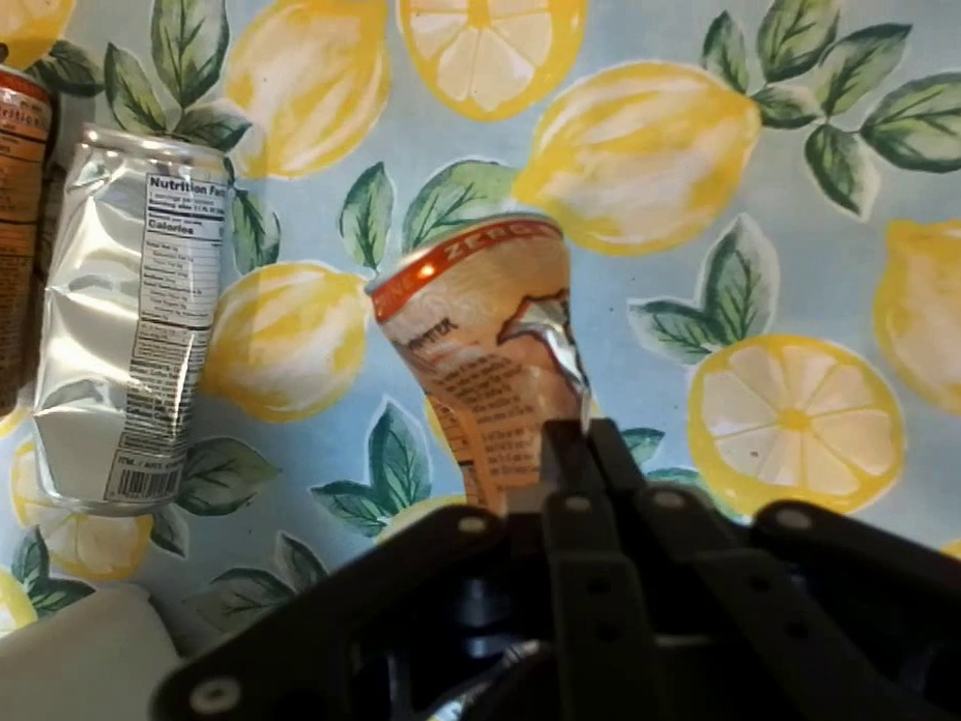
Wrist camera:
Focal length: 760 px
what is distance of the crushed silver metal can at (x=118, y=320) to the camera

Roughly 304 mm from the viewpoint.

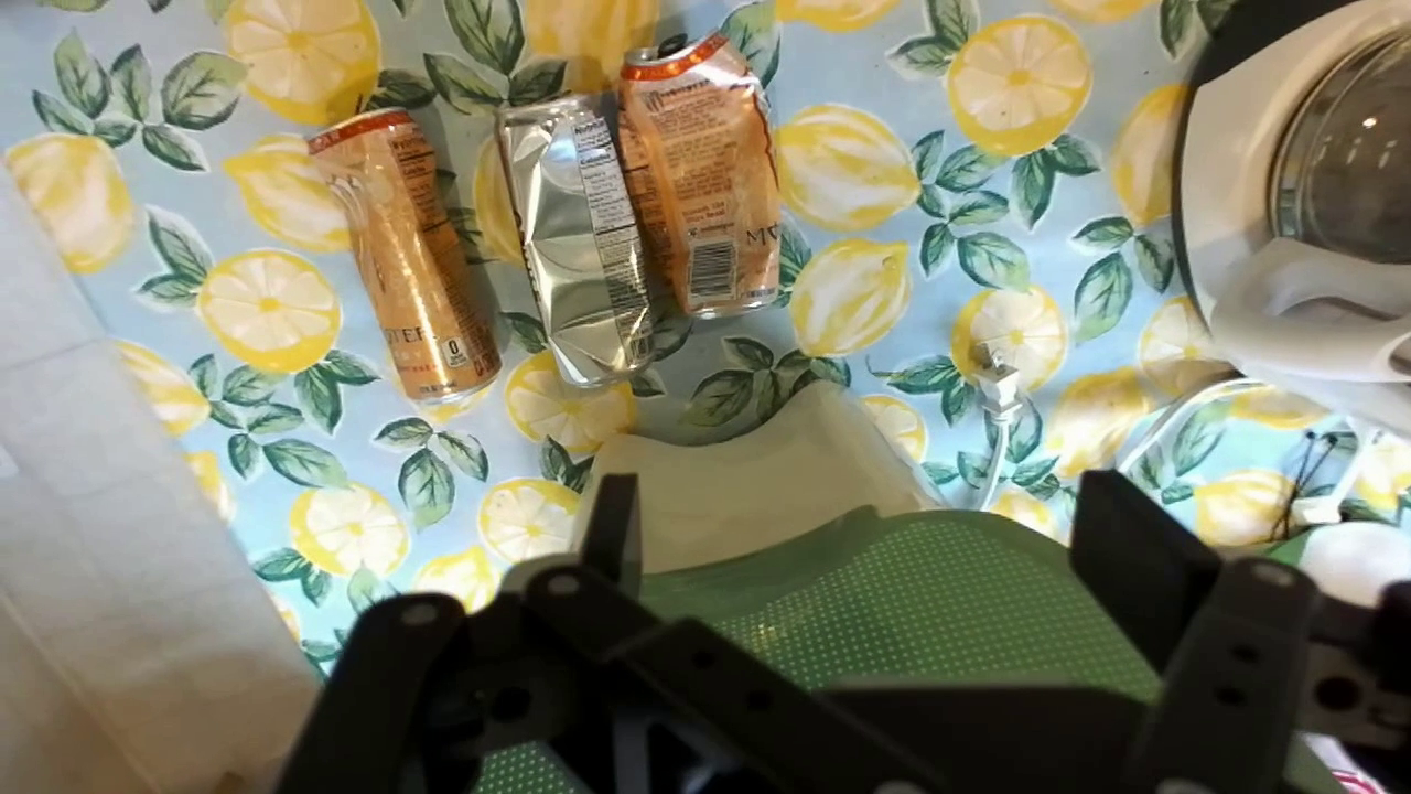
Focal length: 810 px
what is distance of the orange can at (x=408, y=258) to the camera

Roughly 426 mm from the viewpoint.

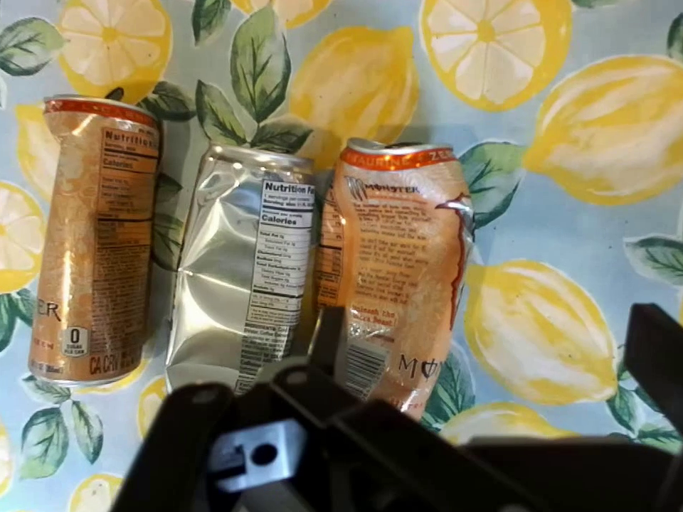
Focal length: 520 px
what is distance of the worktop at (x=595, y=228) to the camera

Roughly 269 mm from the viewpoint.

